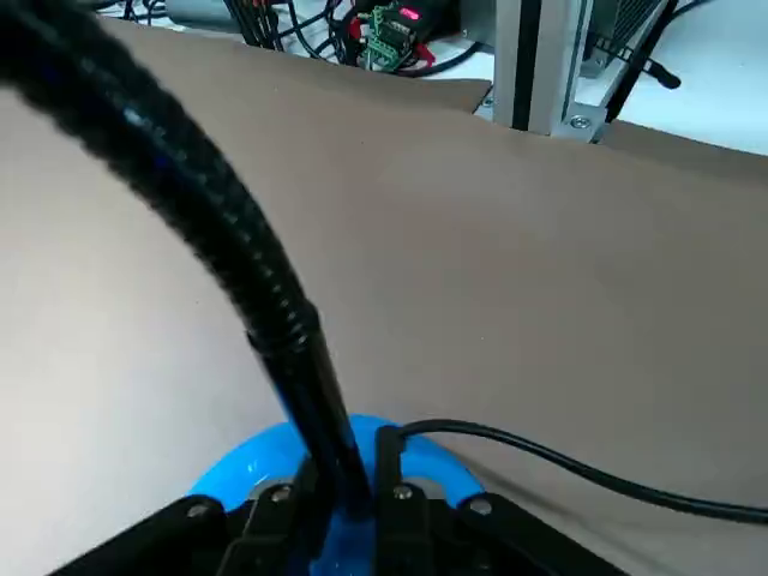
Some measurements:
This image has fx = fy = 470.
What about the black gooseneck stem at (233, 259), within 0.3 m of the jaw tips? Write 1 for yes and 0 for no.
1
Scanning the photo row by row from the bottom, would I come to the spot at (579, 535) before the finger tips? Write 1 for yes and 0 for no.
1
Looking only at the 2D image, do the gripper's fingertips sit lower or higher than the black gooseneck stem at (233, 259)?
lower
